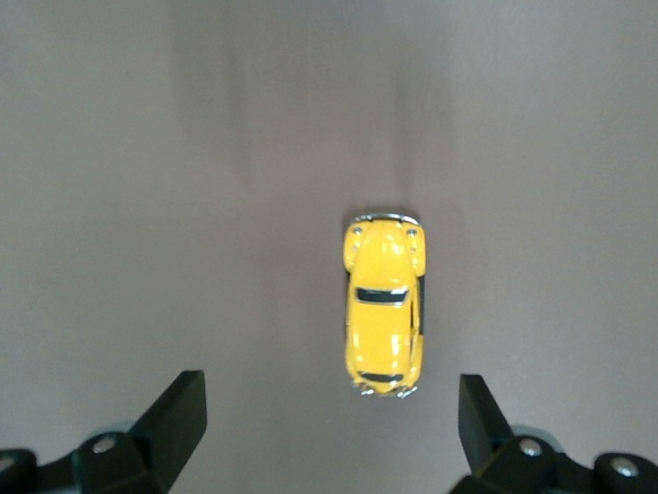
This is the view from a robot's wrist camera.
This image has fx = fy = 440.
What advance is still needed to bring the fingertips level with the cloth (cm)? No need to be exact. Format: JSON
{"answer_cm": null}
Point to the car. Format: JSON
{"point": [385, 304]}
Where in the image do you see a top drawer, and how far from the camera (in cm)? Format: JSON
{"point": null, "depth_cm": null}
